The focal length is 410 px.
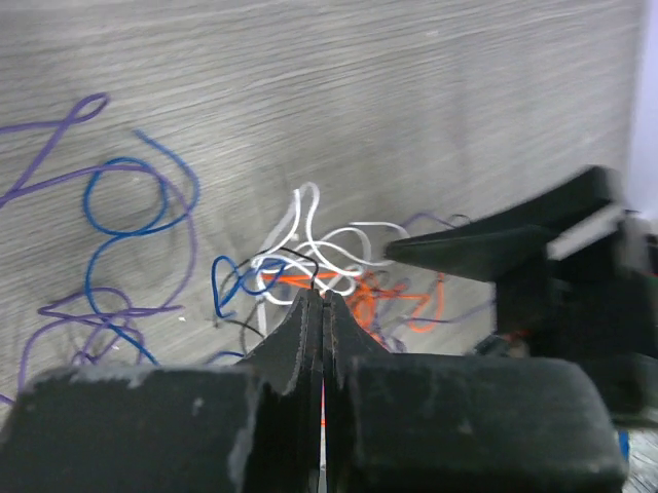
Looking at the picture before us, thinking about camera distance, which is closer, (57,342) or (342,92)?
(57,342)

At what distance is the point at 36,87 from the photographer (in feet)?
0.530

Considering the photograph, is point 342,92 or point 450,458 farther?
point 342,92

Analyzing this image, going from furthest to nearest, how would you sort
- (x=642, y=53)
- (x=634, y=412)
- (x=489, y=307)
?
(x=642, y=53), (x=489, y=307), (x=634, y=412)

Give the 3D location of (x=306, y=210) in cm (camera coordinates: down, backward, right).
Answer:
(-2.4, -25.3, -1.4)

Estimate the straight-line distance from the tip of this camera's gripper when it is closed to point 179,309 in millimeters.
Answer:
106

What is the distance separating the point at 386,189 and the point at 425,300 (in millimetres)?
111

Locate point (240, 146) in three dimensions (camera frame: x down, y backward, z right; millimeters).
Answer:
(-55, -218, -49)

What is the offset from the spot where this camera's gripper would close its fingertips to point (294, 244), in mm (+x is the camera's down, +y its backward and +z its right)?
(-21, -104, -19)

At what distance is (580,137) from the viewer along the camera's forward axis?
1.465 ft

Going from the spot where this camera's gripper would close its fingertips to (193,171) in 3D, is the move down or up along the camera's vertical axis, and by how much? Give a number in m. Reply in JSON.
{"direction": "up", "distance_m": 0.058}

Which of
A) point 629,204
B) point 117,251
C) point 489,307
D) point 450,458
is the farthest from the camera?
point 629,204

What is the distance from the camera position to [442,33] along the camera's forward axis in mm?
287

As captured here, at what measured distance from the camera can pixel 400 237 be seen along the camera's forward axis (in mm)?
309

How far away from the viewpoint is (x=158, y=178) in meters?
0.197

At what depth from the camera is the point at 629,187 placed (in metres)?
0.578

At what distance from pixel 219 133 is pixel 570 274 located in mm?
200

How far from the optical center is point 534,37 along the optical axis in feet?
1.160

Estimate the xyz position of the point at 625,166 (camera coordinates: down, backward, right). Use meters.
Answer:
(-0.112, -0.546, 0.405)

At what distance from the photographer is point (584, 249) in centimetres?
21.2

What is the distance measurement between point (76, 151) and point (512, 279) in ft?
0.788

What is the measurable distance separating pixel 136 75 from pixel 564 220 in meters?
0.215

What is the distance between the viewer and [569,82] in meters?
0.405

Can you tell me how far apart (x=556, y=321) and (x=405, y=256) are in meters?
0.089

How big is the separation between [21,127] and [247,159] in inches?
3.94

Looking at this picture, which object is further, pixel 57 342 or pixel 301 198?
pixel 301 198

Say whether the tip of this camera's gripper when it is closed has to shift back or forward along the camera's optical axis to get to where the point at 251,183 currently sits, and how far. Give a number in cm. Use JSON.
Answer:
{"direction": "forward", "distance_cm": 7.7}
